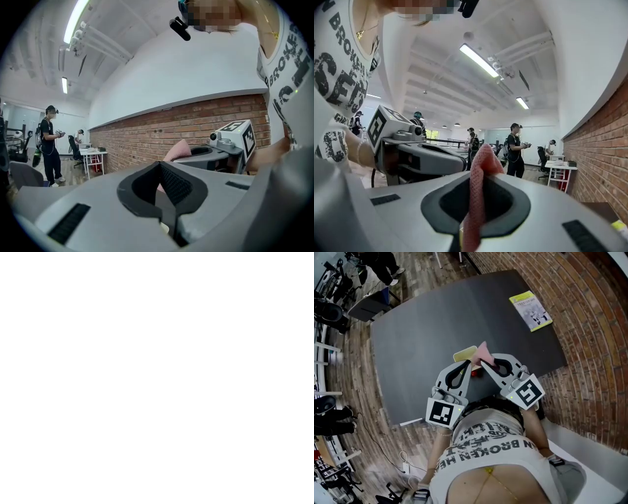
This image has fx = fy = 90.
pixel 421,59 or the cloth at 476,171 in front ... the cloth at 476,171
pixel 478,85 vs pixel 421,66 nearer ... pixel 421,66
pixel 541,180-pixel 417,71 closer to camera ... pixel 541,180
camera range to pixel 547,152 ... 3.0 m
viewer distance to pixel 482,85 ... 3.6 m
d(pixel 541,180, the cloth at 476,171) ... 3.7 m
